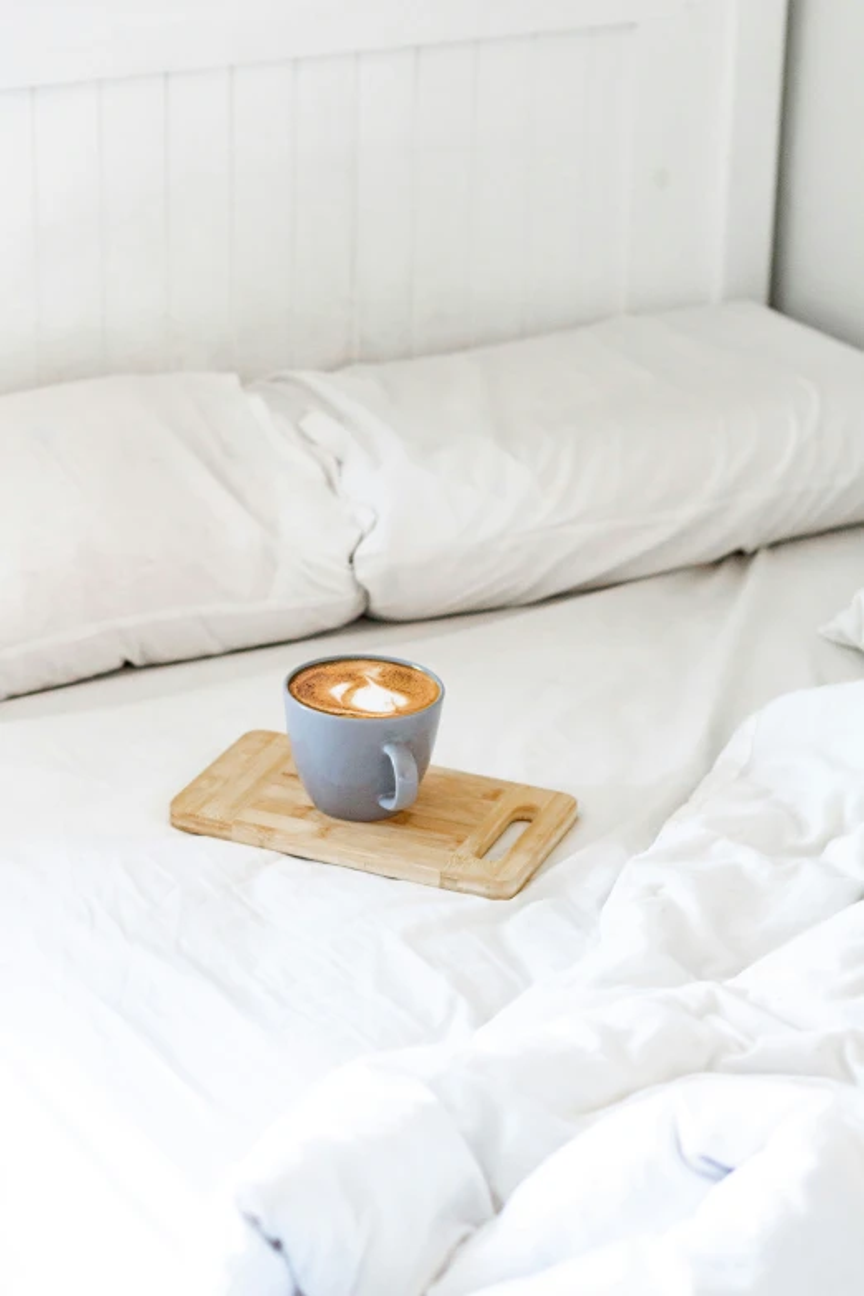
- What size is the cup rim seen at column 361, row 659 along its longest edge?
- ~0.3 feet
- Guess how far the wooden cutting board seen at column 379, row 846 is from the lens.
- ~5.0 feet
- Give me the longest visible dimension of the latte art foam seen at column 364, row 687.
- ~0.3 feet
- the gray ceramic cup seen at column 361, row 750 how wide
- ~0.3 feet
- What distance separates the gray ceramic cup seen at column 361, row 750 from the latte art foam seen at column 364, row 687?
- ~0.2 feet
